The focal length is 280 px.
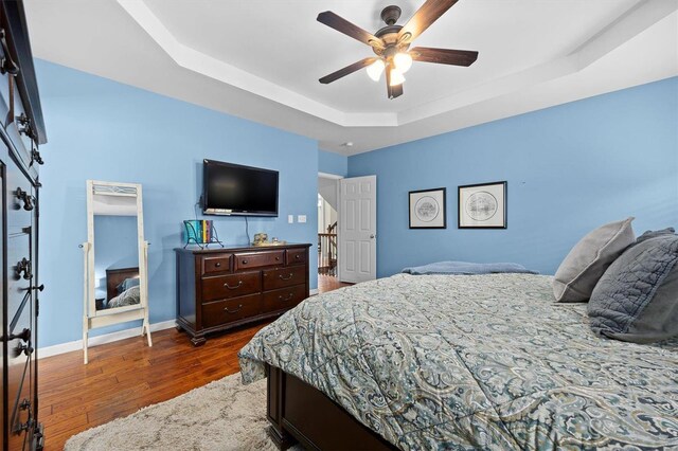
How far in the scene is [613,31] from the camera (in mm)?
2297

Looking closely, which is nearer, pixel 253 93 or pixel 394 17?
pixel 394 17

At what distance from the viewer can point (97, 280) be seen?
2.47 meters

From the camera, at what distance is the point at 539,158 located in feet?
11.5

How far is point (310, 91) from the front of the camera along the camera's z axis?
3357mm

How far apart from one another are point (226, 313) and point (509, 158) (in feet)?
12.9

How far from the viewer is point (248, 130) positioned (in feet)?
12.3

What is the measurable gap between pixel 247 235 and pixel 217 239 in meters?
0.42

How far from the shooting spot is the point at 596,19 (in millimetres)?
2236

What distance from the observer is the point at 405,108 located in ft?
12.7

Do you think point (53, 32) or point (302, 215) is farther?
point (302, 215)

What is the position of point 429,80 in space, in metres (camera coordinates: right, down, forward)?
(1.01, -1.61, 3.15)

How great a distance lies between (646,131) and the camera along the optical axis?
9.37 ft

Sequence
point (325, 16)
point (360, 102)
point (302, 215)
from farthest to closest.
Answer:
point (302, 215) > point (360, 102) > point (325, 16)

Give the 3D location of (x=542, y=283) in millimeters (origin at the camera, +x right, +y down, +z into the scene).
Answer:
(1321, 374, 1829)

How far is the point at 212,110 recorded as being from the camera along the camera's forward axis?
11.2ft

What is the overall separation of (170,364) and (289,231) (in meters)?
2.31

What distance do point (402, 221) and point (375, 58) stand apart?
118 inches

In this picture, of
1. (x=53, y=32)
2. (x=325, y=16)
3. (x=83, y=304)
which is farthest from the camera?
(x=83, y=304)

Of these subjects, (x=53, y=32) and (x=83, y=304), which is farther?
(x=83, y=304)

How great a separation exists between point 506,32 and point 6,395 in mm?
3441

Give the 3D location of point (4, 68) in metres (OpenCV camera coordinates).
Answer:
(-0.80, -0.38, 0.68)

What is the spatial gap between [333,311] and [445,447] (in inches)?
24.7
